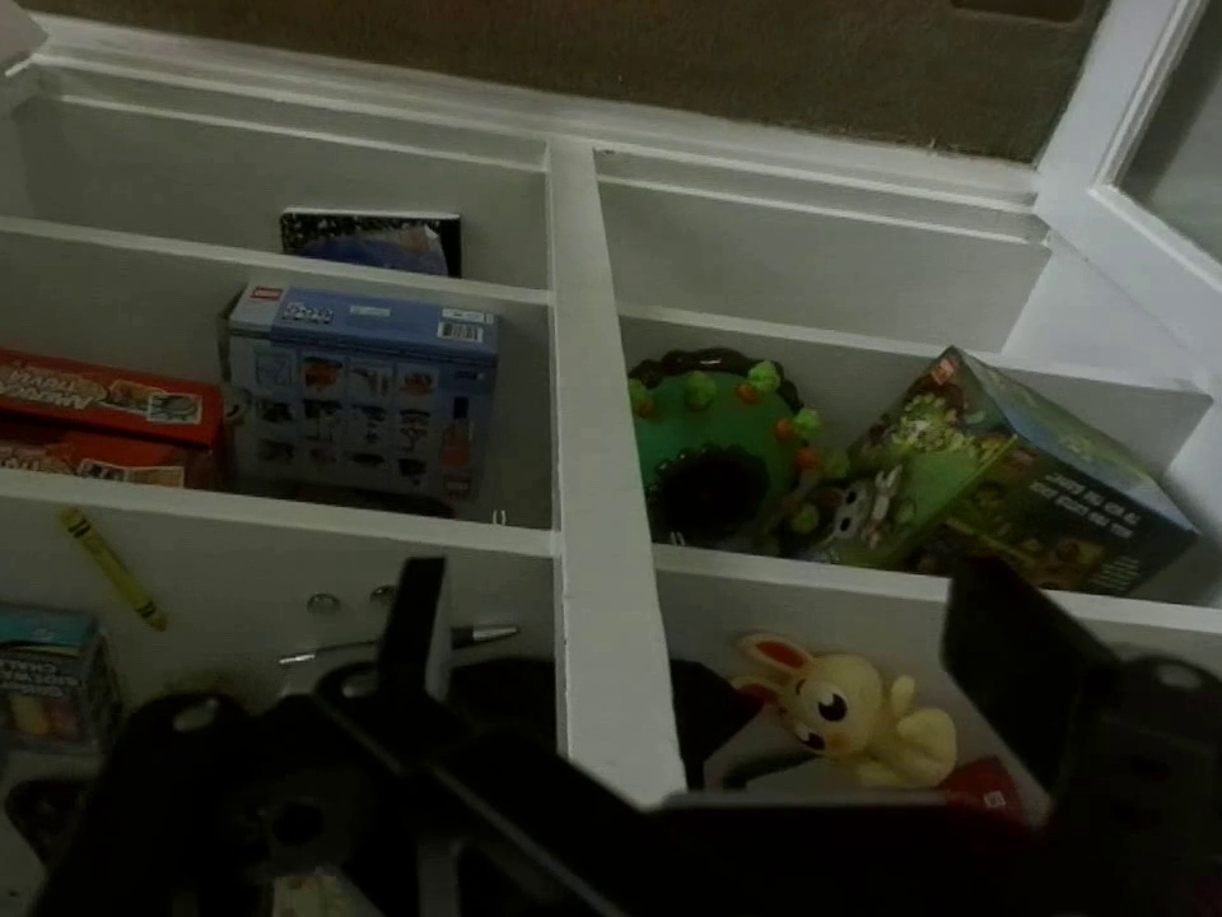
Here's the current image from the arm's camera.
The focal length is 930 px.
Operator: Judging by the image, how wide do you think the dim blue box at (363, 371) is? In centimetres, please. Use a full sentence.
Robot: The real-world width of the dim blue box at (363, 371) is close to 19 centimetres.
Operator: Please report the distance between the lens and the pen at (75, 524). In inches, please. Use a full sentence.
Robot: Seen from the camera, the pen at (75, 524) lies at a depth of 18 inches.
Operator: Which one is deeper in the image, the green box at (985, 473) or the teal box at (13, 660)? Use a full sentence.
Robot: In terms of distance to the camera, between the teal box at (13, 660) and the green box at (985, 473) the larger belongs to the green box.
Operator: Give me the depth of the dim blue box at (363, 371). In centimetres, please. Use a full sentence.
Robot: From the lens, the dim blue box at (363, 371) is about 67 centimetres away.
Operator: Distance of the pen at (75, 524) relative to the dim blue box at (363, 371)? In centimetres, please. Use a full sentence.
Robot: Going straight from the dim blue box at (363, 371) to the pen at (75, 524) covers 25 centimetres.
